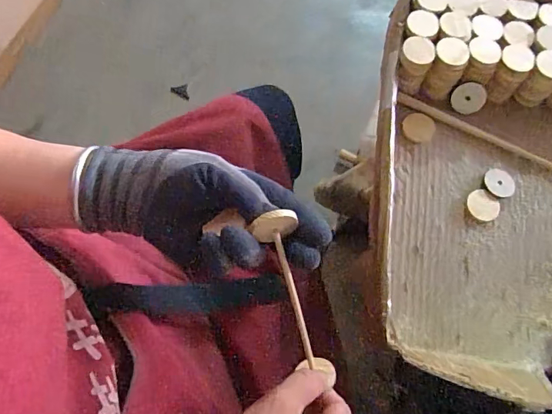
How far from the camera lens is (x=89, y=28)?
131.5cm

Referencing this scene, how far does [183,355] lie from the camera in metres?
0.404

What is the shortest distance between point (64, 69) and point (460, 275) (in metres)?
1.302

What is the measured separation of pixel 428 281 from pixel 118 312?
0.975 ft

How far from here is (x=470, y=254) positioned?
45.5 cm

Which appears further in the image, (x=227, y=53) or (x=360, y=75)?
(x=227, y=53)

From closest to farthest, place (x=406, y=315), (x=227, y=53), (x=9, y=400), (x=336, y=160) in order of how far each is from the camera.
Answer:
(x=9, y=400) < (x=406, y=315) < (x=336, y=160) < (x=227, y=53)

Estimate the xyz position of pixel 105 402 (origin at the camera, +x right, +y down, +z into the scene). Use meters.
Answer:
(-0.115, 0.133, 0.297)

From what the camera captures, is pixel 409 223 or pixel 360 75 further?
pixel 360 75

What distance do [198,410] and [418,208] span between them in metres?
0.298

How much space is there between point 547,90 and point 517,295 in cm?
23.1

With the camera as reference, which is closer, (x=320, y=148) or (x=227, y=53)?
(x=320, y=148)

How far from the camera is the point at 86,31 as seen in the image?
1.315 meters

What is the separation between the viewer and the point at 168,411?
366 mm

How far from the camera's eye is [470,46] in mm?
477

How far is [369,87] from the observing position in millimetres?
1154

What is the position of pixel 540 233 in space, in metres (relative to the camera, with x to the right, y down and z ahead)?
(0.280, 0.028, 0.465)

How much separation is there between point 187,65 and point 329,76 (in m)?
0.456

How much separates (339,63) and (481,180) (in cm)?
82.3

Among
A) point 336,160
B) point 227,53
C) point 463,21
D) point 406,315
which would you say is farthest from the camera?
point 227,53

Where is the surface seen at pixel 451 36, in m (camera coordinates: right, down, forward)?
(0.190, -0.185, 0.477)

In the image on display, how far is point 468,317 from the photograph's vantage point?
17.33 inches

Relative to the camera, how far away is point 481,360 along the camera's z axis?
0.426 meters
